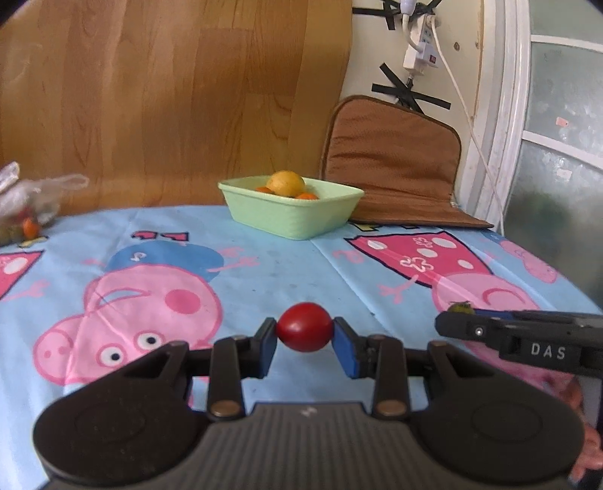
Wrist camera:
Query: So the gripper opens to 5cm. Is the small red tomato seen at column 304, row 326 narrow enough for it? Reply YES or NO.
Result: YES
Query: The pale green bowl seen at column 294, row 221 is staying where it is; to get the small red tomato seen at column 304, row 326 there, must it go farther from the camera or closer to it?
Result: farther
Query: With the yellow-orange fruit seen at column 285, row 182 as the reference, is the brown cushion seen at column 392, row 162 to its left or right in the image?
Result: right
